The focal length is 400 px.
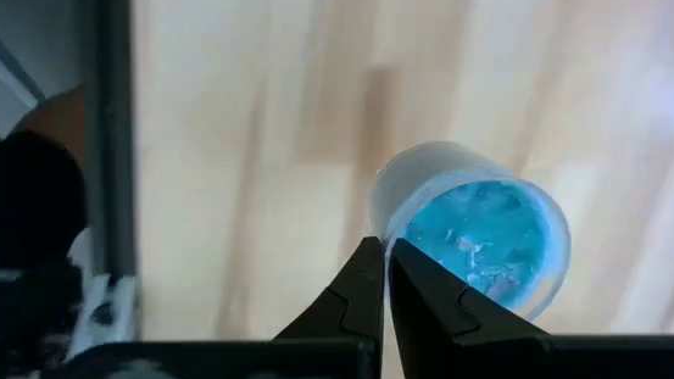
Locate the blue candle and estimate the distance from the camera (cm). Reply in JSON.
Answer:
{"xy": [484, 234], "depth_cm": 12.2}

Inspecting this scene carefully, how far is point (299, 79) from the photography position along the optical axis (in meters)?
0.174

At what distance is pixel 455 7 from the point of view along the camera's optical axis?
172mm

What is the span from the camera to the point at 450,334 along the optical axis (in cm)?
6.1

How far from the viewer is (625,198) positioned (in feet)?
0.683

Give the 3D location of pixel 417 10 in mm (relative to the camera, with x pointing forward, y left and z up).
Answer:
(171, -35, 77)

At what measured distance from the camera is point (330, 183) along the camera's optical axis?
0.624 feet

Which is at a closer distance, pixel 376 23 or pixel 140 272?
pixel 376 23

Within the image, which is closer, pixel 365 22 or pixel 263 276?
pixel 365 22

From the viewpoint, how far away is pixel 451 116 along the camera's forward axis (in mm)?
186

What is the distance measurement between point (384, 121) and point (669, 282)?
8.00 inches

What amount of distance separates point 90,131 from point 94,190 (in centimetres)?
2.7

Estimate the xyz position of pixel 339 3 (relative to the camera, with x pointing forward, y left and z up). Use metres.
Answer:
(0.167, -0.001, 0.078)

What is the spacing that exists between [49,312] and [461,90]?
218mm

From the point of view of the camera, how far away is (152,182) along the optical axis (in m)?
0.182

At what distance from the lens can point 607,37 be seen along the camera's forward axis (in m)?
0.182

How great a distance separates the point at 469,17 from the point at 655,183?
140 mm
